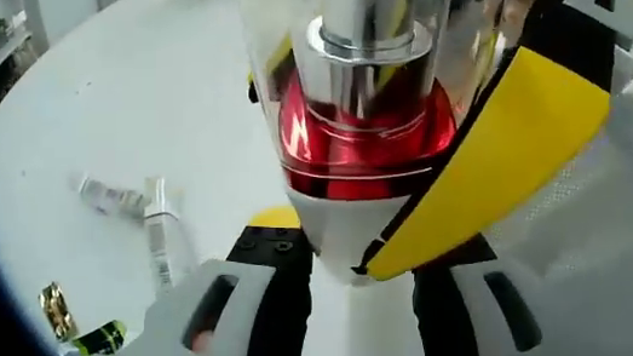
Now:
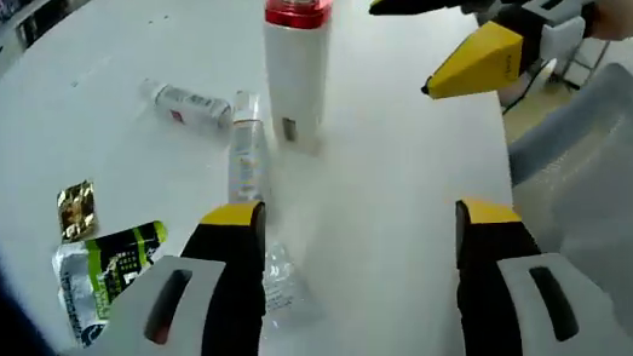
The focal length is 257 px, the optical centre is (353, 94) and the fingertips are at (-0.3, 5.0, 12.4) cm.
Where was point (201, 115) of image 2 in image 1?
[119, 210]
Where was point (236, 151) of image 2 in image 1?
[153, 251]
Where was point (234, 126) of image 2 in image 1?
[146, 222]
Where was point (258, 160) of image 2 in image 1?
[175, 261]
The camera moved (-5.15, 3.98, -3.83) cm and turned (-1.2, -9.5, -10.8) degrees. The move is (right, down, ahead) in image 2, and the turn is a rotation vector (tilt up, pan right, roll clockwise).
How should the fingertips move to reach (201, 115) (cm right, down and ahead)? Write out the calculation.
Match in image 1: (119, 210)
Lens distortion: too large to triangulate
Depth ~ 20.3 cm
Right of the camera ~ -13.7 cm
Down from the camera ~ 1.9 cm
Offset = (right, down, depth) - fingertips = (-13.7, 1.9, 20.3) - (-0.3, 5.0, 12.4) = (-13.4, -3.1, 7.9) cm
Between the fingers? no
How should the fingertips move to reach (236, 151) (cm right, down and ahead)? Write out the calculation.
Match in image 1: (153, 251)
Lens distortion: too large to triangulate
Depth ~ 17.7 cm
Right of the camera ~ -8.8 cm
Down from the camera ~ 4.2 cm
Offset = (right, down, depth) - fingertips = (-8.8, 4.2, 17.7) - (-0.3, 5.0, 12.4) = (-8.5, -0.8, 5.3) cm
Between the fingers? no
